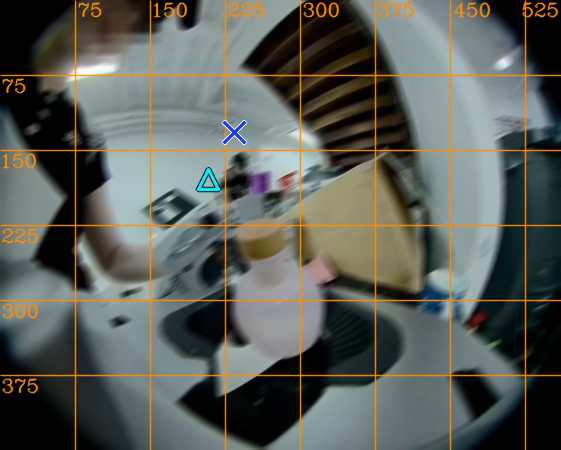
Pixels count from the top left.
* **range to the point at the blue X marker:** 232.9 centimeters
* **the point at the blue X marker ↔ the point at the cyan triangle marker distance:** 112.7 centimeters
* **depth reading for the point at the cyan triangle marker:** 217.4 centimeters
